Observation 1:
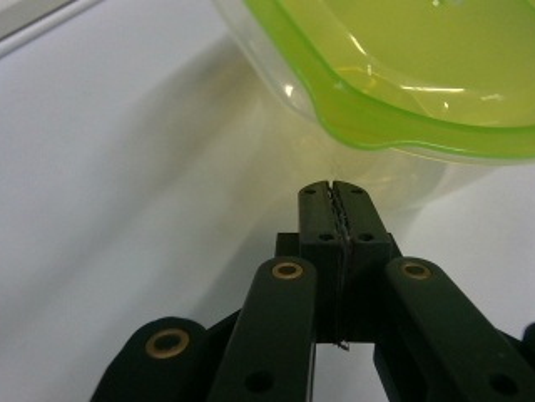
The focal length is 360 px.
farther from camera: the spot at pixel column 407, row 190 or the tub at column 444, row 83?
the tub at column 444, row 83

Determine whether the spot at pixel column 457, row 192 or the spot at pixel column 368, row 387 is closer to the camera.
the spot at pixel column 368, row 387

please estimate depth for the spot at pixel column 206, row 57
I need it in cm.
15.6cm

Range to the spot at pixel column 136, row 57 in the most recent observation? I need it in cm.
15.2cm

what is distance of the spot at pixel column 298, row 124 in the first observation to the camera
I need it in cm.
13.8cm

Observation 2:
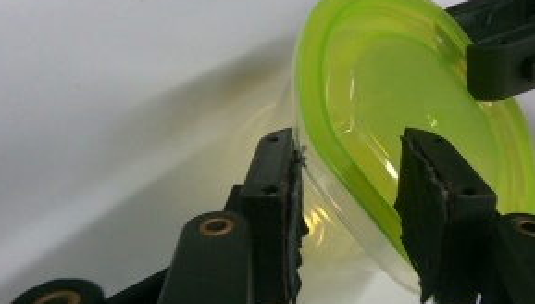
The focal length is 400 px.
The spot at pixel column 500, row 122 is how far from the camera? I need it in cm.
14.4cm

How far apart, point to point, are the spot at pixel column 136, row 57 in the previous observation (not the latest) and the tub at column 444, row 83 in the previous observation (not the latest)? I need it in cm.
13.6cm

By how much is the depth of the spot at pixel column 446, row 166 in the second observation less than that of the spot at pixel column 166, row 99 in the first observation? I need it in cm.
6.6cm

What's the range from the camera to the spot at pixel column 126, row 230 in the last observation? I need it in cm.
13.5cm

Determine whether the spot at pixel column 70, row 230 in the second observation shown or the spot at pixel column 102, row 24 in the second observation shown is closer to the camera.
the spot at pixel column 70, row 230 in the second observation shown

